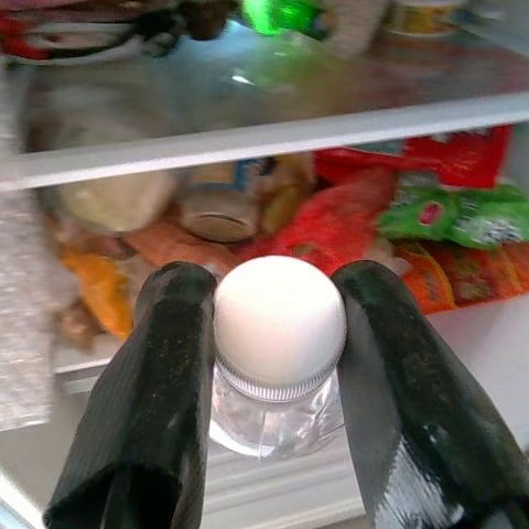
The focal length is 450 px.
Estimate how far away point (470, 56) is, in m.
0.458
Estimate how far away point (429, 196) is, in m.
0.432
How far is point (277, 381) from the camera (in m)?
0.085
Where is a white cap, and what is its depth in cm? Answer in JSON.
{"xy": [278, 309], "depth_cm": 8.7}
